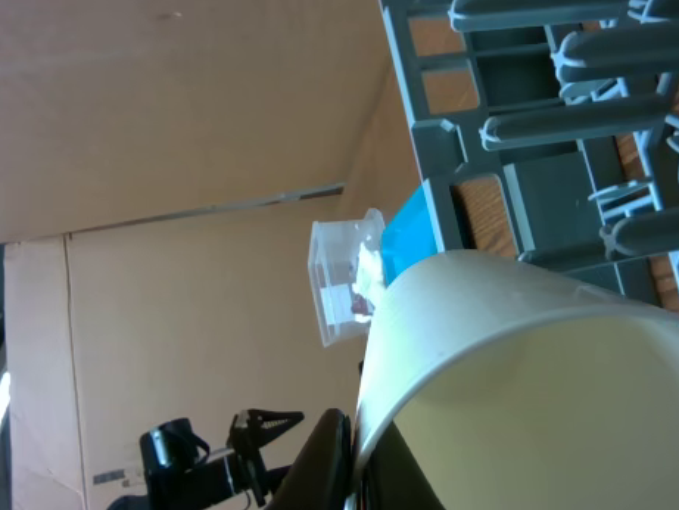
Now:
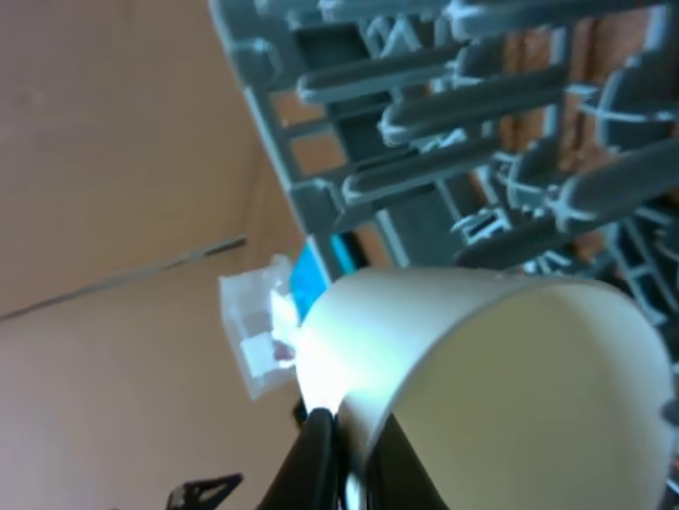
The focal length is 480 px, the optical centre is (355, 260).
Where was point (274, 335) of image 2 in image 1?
[355, 288]
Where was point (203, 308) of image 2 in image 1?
[291, 250]
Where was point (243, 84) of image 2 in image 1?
[383, 6]
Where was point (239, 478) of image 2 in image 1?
[300, 416]
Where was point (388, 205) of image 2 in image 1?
[516, 161]
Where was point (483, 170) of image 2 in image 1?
[643, 135]
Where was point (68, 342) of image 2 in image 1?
[167, 258]
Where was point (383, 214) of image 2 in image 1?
[510, 169]
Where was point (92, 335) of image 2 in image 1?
[188, 255]
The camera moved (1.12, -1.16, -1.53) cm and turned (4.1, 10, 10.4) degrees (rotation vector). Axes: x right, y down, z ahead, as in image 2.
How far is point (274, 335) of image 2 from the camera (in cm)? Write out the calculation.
In image 1: (355, 288)
Lens distortion: small
With the camera's turn undone = (355, 288) rotated by (-4.1, -10, -10.4) degrees = (279, 330)
Disparity in x = 279 - 274 = 5 px, too small to triangulate
Depth ≈ 80.0 cm
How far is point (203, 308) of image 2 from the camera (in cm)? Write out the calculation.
In image 1: (291, 250)
Lens distortion: small
With the camera's turn undone = (291, 250) rotated by (-4.1, -10, -10.4) degrees = (205, 305)
Disparity in y = 305 - 308 = -3 px, too small to triangulate
Depth ≈ 119.2 cm
